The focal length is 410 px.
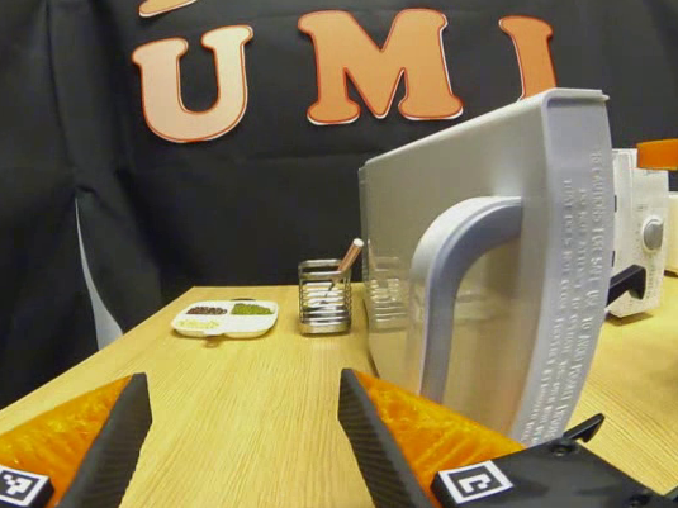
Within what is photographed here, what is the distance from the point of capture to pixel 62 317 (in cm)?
82.3

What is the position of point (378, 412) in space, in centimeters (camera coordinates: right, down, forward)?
(1.6, 5.9, 12.6)

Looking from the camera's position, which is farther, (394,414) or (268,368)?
(268,368)

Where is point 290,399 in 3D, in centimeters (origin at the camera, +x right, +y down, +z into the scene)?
(-3.9, 16.3, 37.4)

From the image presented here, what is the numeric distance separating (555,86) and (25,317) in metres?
1.40

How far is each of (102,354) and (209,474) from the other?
29.5 centimetres

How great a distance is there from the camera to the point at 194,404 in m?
0.35

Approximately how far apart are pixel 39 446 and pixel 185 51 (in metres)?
0.96

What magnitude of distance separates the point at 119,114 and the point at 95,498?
1030 mm

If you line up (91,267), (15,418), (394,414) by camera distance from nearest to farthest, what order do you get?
1. (394,414)
2. (15,418)
3. (91,267)

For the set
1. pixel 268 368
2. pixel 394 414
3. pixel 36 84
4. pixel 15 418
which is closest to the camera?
pixel 394 414

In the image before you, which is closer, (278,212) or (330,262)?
(330,262)

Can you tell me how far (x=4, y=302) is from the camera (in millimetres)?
616

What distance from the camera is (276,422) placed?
327 mm

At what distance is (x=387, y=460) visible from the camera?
10.0 cm

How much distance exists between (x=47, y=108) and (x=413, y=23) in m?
0.94

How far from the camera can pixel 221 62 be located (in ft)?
2.58

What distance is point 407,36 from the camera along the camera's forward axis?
31.12 inches

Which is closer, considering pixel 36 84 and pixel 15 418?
pixel 15 418

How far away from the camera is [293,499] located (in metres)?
0.22

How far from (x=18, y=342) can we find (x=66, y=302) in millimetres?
208

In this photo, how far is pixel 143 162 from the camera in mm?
856

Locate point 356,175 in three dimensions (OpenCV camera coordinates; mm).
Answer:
(42, -192, 871)
